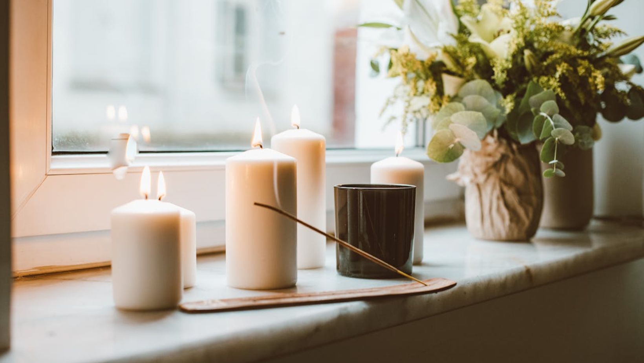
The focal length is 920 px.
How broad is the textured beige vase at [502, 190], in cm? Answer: 9.5 centimeters
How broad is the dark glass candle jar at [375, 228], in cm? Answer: 7.4 centimeters
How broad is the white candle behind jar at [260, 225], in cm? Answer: 6.3 centimeters
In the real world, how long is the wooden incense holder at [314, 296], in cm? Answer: 23.7 centimeters
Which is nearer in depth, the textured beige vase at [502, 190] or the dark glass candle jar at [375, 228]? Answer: the dark glass candle jar
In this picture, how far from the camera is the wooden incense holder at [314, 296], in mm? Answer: 796 millimeters
